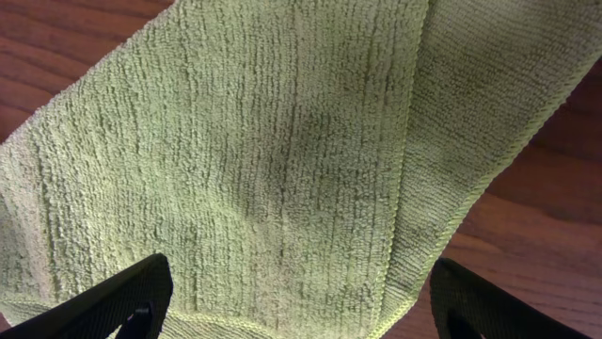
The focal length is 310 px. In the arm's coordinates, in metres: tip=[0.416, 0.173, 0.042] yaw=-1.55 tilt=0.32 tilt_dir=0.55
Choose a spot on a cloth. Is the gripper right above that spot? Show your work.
Cloth: pixel (277, 146)
Spot straight below the gripper: (315, 229)
Gap right in the image ~ -0.018 m
Gap up in the image ~ 0.037 m
Image right, in the arm's axes = (cos(yaw), sin(yaw)) = (cos(-1.55), sin(-1.55)) = (0.021, -1.000)
Image up, in the arm's axes = (-sin(yaw), cos(yaw)) = (1.000, 0.021)
Move = gap right * image right + gap up * image up = -0.018 * (0.021, -1.000) + 0.037 * (1.000, 0.021) = (0.037, 0.019) m
Target = tip + move = (0.416, 0.173) + (0.037, 0.019) = (0.453, 0.192) m
Distance to move = sqrt(0.037**2 + 0.019**2) = 0.042 m
Lined up (within 0.02 m)? 0.042 >= 0.02, so no
